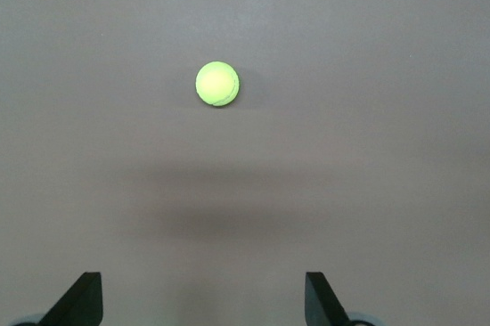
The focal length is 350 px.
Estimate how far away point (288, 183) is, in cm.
58.6
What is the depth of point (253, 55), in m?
0.551
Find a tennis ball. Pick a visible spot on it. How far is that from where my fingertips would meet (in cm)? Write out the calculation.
Where the fingertips would meet: pixel (204, 277), depth ~ 16.4 cm
Tennis ball: pixel (216, 80), depth ~ 50.8 cm
Ahead = object depth - fingertip depth = 50.8 - 16.4 = 34.4 cm
Right of the fingertips ~ -0.4 cm
Down from the fingertips ~ -16.0 cm
Distance = sqrt(ahead**2 + right**2 + down**2) = sqrt(34.4**2 + (-0.4)**2 + (-16.0)**2) = 37.9 cm
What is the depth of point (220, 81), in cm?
50.8
